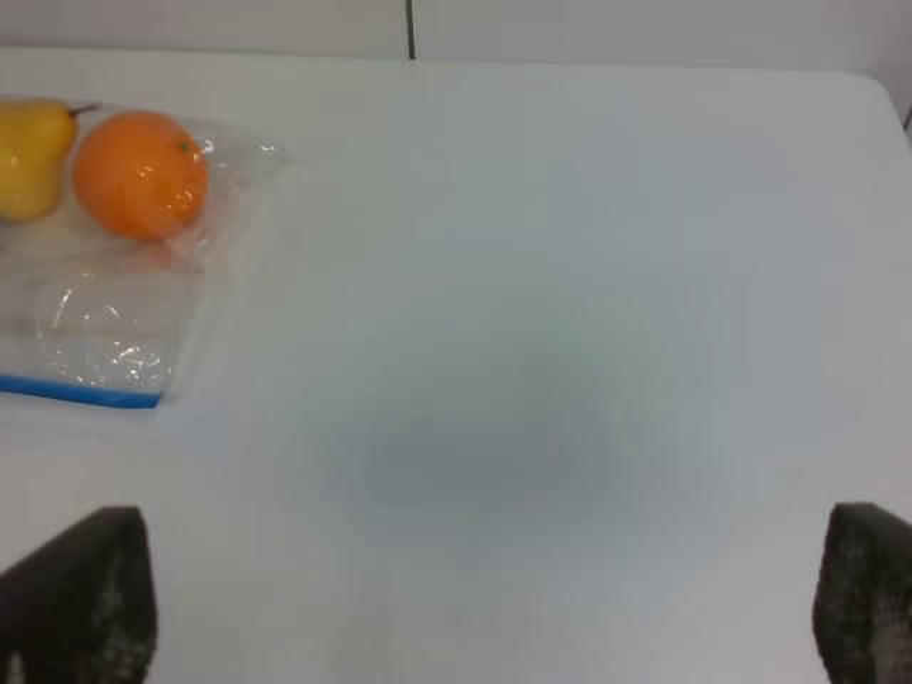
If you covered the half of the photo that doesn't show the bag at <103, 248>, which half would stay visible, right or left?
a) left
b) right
a
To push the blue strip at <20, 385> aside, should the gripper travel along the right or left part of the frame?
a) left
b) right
a
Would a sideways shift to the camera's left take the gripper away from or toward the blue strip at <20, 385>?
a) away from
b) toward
b
